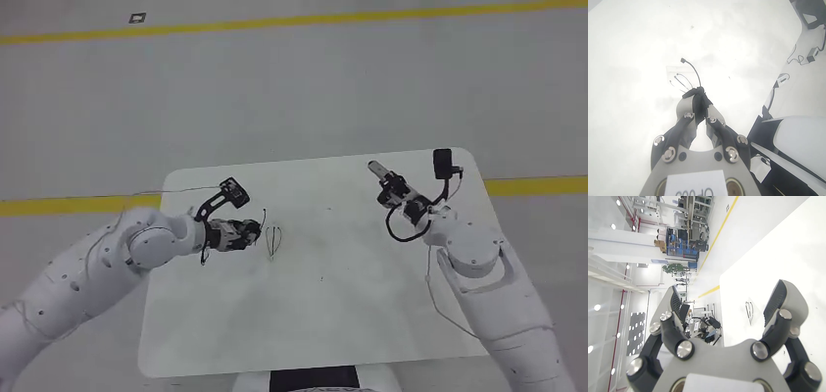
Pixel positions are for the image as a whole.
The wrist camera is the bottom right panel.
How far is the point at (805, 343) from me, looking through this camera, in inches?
8.8in from the camera.
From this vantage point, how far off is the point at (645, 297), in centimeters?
Roughly 635.1cm from the viewpoint.
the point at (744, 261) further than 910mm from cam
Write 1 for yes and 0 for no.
0
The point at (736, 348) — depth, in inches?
2.5in, roughly.
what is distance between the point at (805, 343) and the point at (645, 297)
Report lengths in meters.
It's about 7.113m.
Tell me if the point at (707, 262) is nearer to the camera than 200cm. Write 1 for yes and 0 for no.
0
